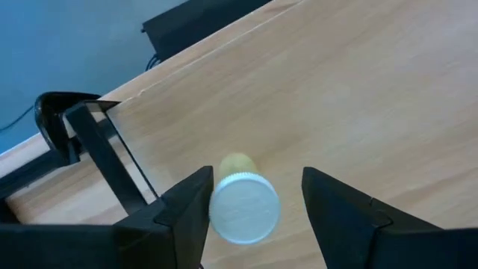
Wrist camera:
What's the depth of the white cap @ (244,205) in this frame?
It's about 9.1 cm away.
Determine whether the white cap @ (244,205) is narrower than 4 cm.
Yes.
